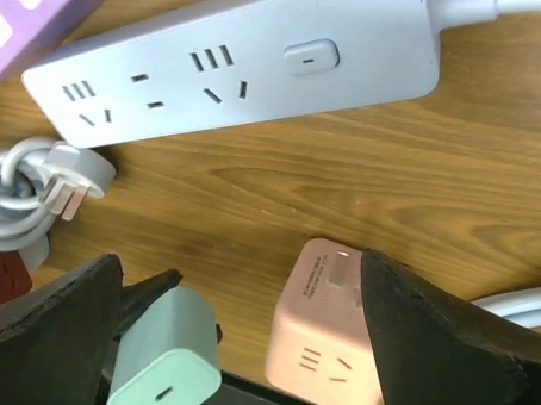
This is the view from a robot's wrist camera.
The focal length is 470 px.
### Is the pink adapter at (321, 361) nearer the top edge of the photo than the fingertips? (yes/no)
No.

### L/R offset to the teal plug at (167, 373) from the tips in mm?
I need to move sideways to line up with the teal plug at (167, 373), and the move is 28 mm left.

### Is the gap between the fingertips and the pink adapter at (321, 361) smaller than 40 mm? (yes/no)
no

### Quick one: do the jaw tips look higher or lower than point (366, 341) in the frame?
In the frame, the jaw tips appear higher than point (366, 341).

